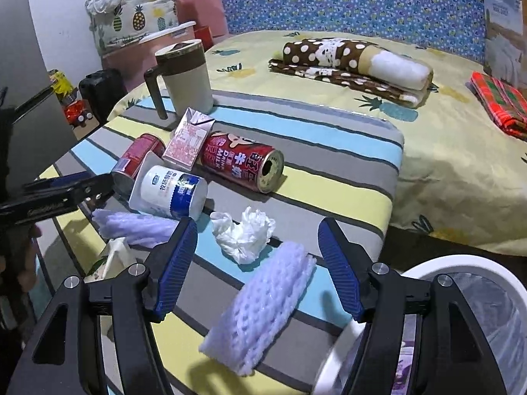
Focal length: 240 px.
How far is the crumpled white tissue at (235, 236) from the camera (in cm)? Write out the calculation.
Real span ≈ 4.9 cm
Endpoints: (215, 240), (273, 231)
Span in the image = sqrt((273 - 215)^2 + (240 - 231)^2) = 59 px
Depth = focal length * real span / span in the image = 240 * 4.9 / 59 = 19.9 cm
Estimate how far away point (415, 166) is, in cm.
38.4
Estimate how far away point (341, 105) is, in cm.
53.6
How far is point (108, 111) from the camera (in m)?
1.065
